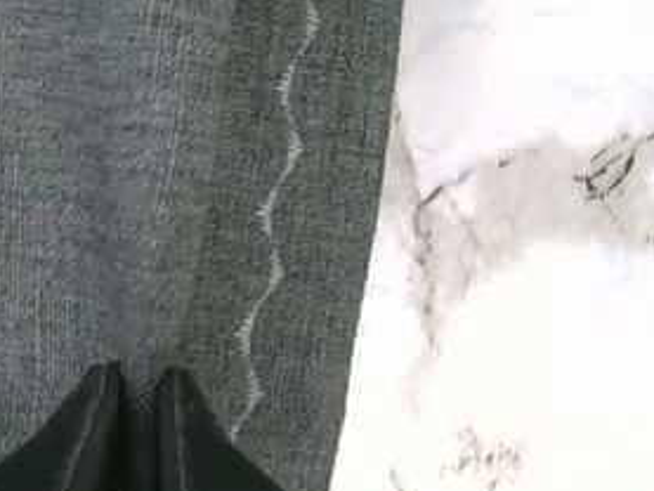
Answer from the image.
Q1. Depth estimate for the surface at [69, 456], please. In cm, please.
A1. Approximately 10 cm.

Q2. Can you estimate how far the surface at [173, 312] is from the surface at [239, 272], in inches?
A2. About 1 in, straight-line.

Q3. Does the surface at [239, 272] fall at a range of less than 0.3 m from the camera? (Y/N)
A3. Y.

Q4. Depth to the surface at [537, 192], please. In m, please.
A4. Looks like 0.19 m.

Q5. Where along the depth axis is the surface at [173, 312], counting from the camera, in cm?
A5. 15 cm or so.

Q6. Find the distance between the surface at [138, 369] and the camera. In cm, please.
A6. It's about 15 cm away.

